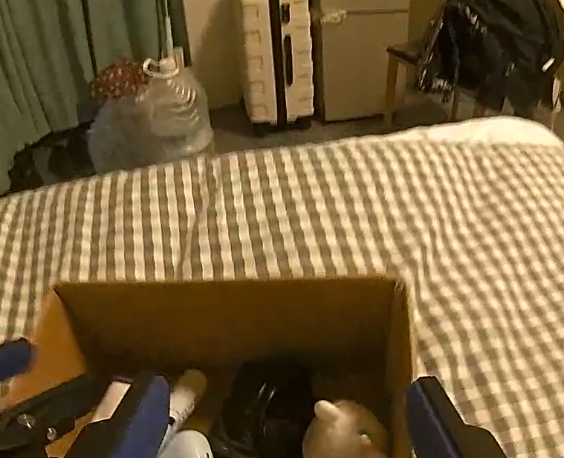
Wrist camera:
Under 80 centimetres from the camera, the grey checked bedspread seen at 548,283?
yes
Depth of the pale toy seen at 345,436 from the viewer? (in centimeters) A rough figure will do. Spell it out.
twenty-three centimetres
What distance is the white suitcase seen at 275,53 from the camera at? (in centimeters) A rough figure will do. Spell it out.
one hundred seventy-four centimetres
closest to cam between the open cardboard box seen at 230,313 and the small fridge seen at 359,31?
the open cardboard box
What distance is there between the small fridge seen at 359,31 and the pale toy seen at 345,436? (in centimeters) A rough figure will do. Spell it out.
one hundred eighty-four centimetres
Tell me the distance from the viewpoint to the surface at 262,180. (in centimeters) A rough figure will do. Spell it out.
forty-seven centimetres
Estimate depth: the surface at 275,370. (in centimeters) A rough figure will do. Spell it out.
twenty-nine centimetres
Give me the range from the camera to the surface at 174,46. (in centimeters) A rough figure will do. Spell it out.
two hundred seven centimetres
